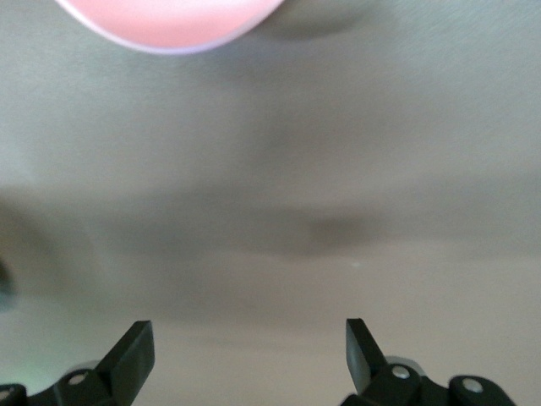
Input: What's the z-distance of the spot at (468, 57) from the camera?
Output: 158 mm
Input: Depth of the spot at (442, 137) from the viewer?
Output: 178 mm
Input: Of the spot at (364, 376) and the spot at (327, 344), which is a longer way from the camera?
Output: The spot at (327, 344)
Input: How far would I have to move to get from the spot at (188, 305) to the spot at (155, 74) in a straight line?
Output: 200 mm
